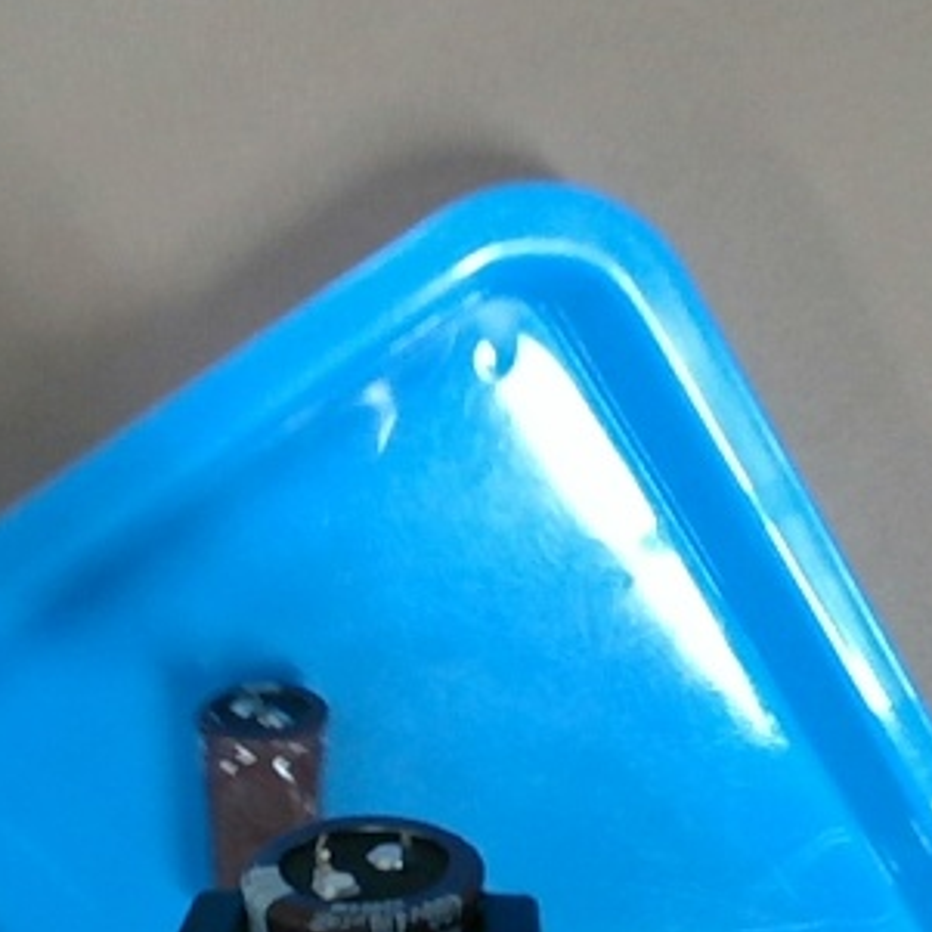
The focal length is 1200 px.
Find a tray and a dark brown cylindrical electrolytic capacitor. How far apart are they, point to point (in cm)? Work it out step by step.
Tray: at (484, 500), depth ~ 27.5 cm
Dark brown cylindrical electrolytic capacitor: at (258, 726), depth ~ 25.9 cm
Offset across the image ~ 7.0 cm
Depth offset = 27.5 - 25.9 = 1.6 cm
Total distance = sqrt(offset across the image**2 + depth offset**2) = sqrt(7.0**2 + 1.6**2) = 7.2 cm
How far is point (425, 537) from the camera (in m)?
0.28
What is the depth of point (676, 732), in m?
0.30
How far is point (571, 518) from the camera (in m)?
0.28
